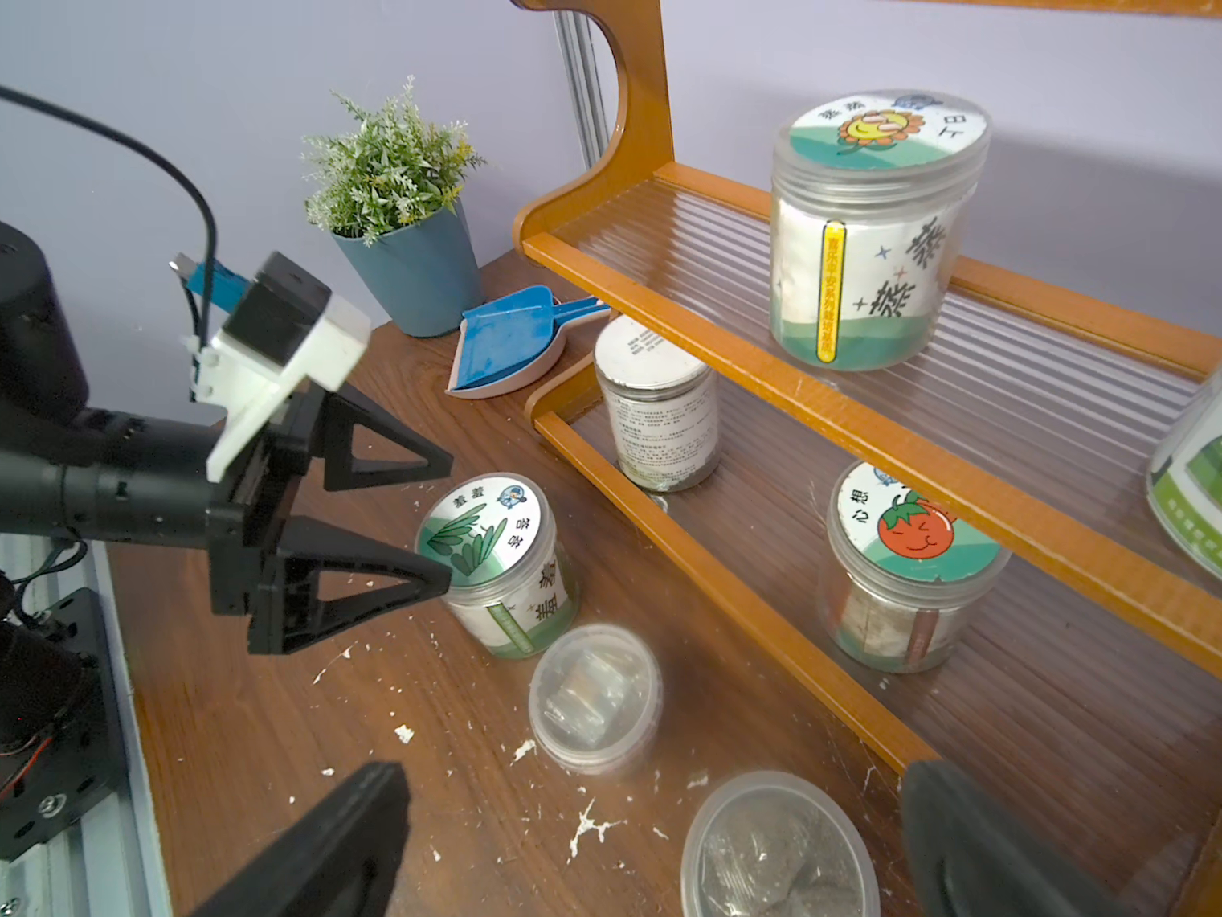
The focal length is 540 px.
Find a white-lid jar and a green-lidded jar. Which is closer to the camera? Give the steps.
White-lid jar: pixel (882, 155), depth ≈ 21.0 cm
Green-lidded jar: pixel (491, 530), depth ≈ 33.2 cm
Comparison: 21.0 < 33.2
Answer: white-lid jar
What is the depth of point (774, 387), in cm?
25.6
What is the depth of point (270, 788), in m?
0.344
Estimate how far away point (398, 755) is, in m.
0.346
